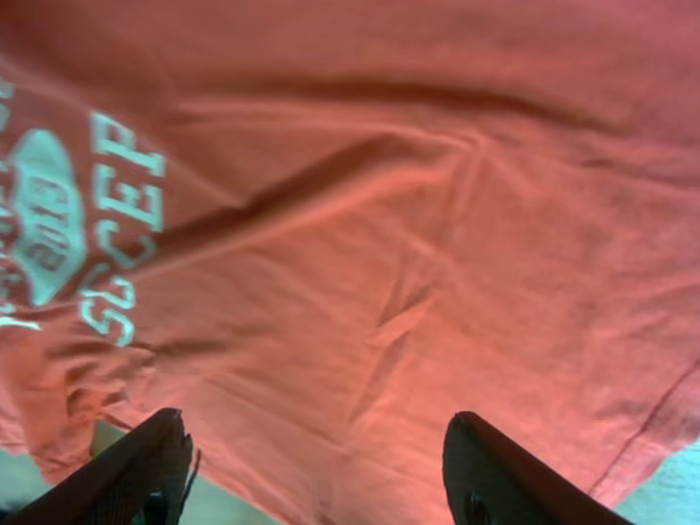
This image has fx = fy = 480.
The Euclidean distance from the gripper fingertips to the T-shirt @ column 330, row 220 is 7.4 inches.
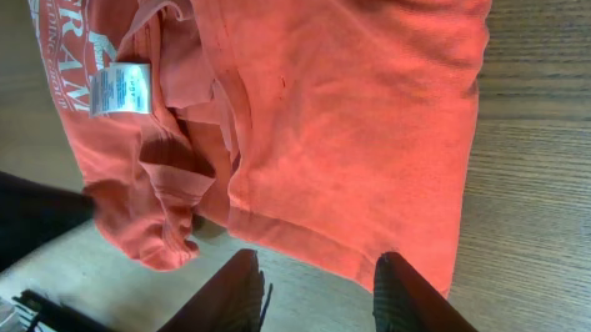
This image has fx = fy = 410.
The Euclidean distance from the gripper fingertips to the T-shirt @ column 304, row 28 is 5.0 inches.
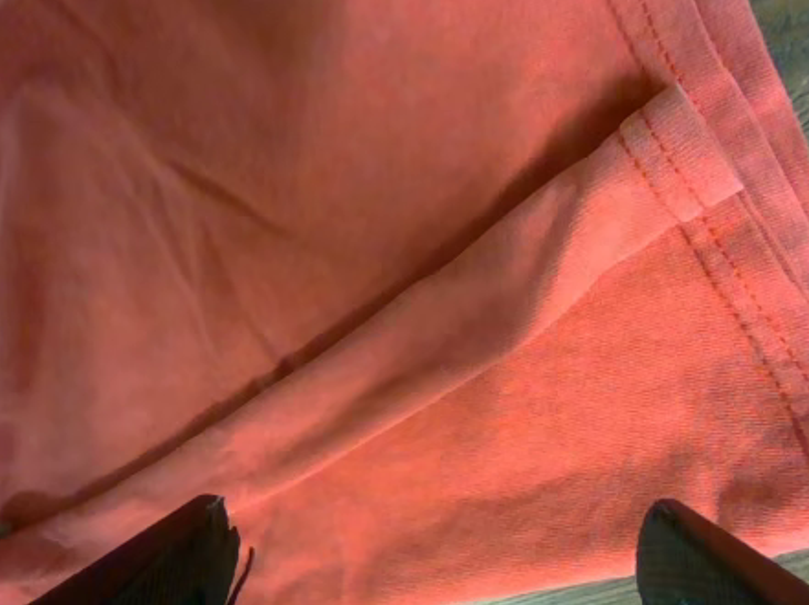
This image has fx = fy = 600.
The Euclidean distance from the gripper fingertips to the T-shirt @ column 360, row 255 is 3.8 inches.
